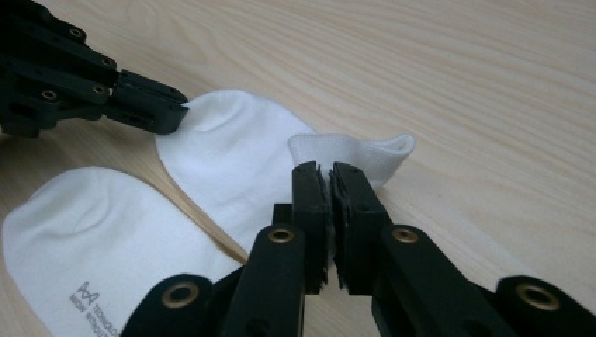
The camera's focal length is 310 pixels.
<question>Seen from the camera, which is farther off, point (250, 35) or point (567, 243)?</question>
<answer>point (250, 35)</answer>
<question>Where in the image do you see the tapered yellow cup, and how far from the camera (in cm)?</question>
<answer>Not visible.</answer>
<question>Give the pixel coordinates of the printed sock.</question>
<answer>(92, 238)</answer>
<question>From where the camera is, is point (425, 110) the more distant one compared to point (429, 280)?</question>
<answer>Yes.</answer>
